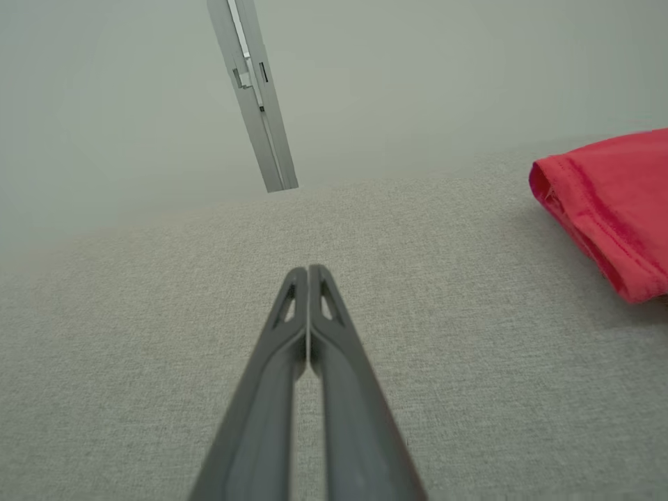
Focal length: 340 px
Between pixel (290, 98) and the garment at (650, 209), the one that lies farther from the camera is pixel (290, 98).
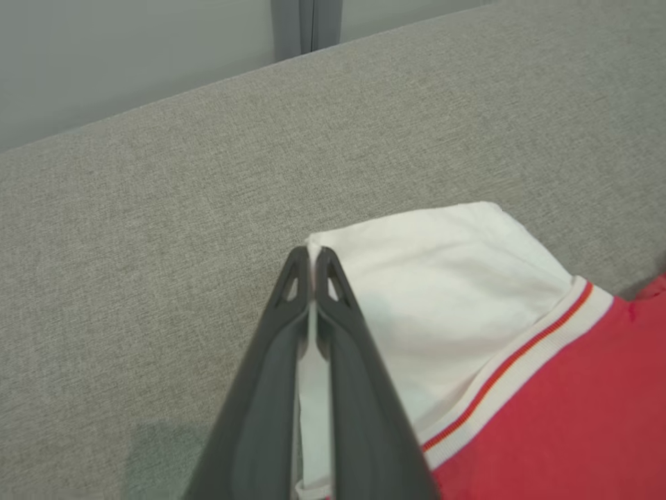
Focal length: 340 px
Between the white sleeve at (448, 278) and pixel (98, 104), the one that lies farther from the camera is pixel (98, 104).
